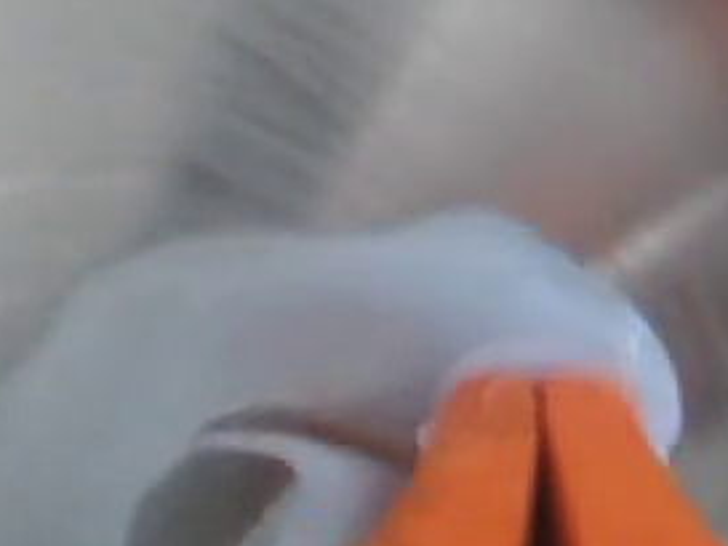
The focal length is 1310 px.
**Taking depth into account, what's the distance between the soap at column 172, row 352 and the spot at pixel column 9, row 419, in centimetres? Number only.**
1.5

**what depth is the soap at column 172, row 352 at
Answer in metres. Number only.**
0.122

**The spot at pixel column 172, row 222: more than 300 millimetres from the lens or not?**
no

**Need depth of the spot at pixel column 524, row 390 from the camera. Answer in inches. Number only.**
4.4

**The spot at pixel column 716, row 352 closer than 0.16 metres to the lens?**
yes

